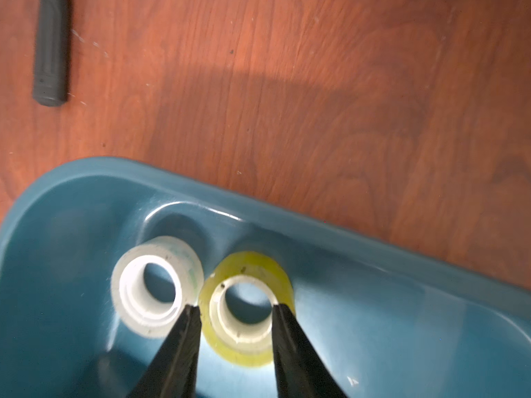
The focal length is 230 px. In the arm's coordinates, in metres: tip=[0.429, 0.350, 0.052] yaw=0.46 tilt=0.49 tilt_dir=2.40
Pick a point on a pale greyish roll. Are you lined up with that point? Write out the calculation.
Pale greyish roll: at (151, 282)
Going straight down, the gripper lands at: (251, 292)
Offset right in the image ≈ -0.060 m
Offset up in the image ≈ 0.000 m
Image right, in the arm's axes = (cos(yaw), sin(yaw)) = (cos(0.46), sin(0.46)) = (0.896, 0.444)
Image up, in the arm's axes = (-sin(yaw), cos(yaw)) = (-0.444, 0.896)
Move = offset right × image right + offset up × image up = -0.060 × (0.896, 0.444) + 0.000 × (-0.444, 0.896) = (-0.054, -0.027) m
Goal = tip + move = (0.429, 0.350) + (-0.054, -0.027) = (0.375, 0.323) m
Length of the move = √((-0.054)² + (-0.027)²) = 0.060 m
Lined up (within 0.02 m)? 0.060 ≥ 0.02, so no
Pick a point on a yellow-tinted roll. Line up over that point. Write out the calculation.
Yellow-tinted roll: at (247, 267)
Going straight down, the gripper lands at: (251, 292)
Offset right in the image ≈ -0.001 m
Offset up in the image ≈ 0.017 m
Image right, in the arm's axes = (cos(yaw), sin(yaw)) = (cos(0.46), sin(0.46)) = (0.896, 0.444)
Image up, in the arm's axes = (-sin(yaw), cos(yaw)) = (-0.444, 0.896)
Move = offset right × image right + offset up × image up = -0.001 × (0.896, 0.444) + 0.017 × (-0.444, 0.896) = (-0.008, 0.015) m
Goal = tip + move = (0.429, 0.350) + (-0.008, 0.015) = (0.421, 0.365) m
Length of the move = √((-0.008)² + 0.015²) = 0.017 m
Lined up before moving (within 0.02 m)? 0.017 < 0.02, so yes
